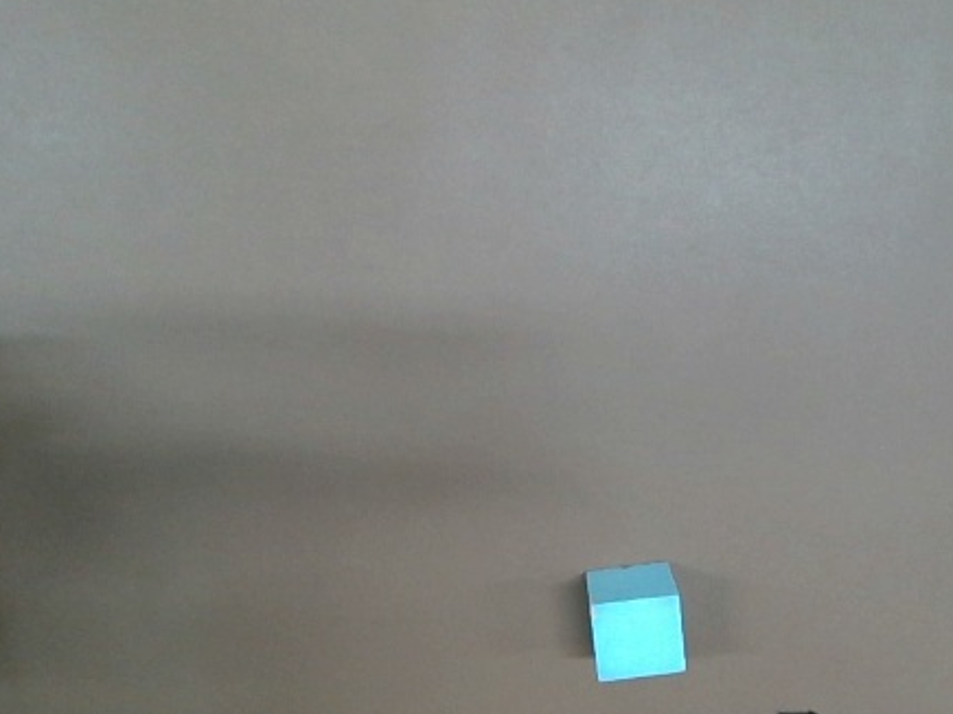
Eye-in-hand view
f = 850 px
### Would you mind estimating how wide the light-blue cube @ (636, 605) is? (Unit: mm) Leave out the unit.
60

